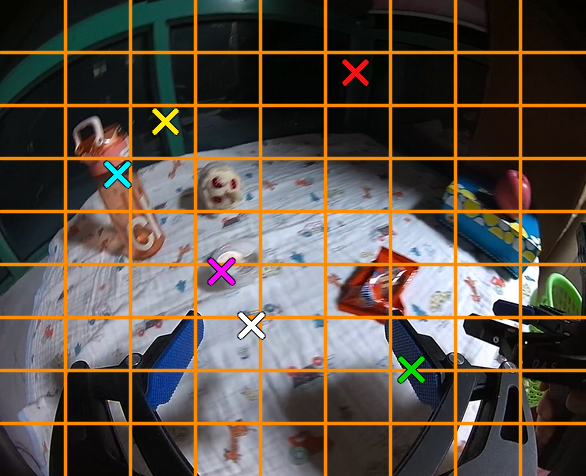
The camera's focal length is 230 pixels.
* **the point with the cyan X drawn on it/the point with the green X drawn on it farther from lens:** The point with the cyan X drawn on it
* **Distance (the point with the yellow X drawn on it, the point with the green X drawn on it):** 56.6cm
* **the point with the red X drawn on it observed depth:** 58.4cm
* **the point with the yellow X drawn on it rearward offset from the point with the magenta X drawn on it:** 12.1cm
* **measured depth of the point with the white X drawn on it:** 24.9cm
